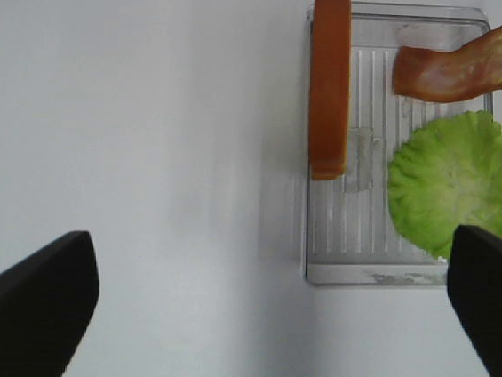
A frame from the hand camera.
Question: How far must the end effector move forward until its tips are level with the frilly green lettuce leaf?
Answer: Around 203 millimeters.

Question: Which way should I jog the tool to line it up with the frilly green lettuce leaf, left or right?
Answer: Right.

